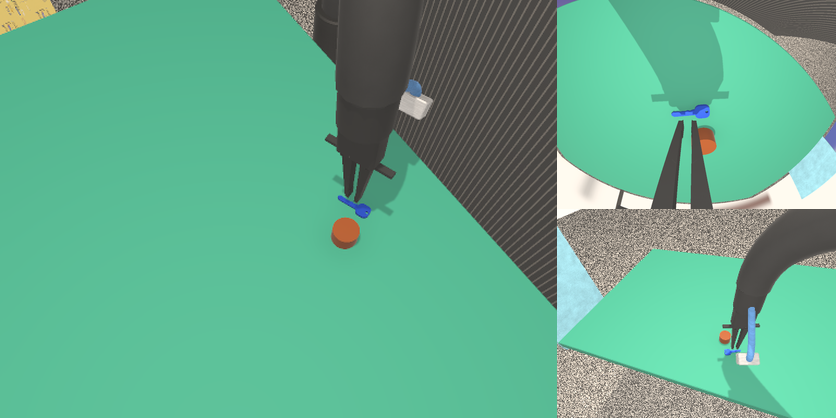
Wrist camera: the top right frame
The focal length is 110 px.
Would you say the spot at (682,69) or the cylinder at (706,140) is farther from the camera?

The cylinder at (706,140) is further away.

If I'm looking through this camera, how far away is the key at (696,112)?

Approximately 0.146 metres.

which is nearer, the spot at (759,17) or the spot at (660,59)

The spot at (660,59), it seems.

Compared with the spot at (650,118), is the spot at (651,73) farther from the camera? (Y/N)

N

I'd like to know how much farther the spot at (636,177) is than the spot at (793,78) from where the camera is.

by 0.130 metres

